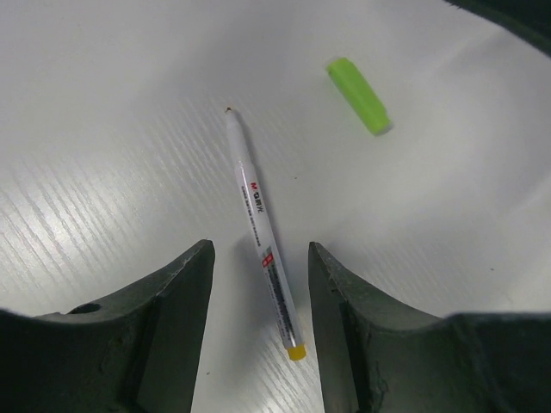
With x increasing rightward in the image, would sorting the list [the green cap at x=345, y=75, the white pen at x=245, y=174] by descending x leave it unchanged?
yes
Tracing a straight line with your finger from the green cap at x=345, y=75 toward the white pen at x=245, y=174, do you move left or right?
left
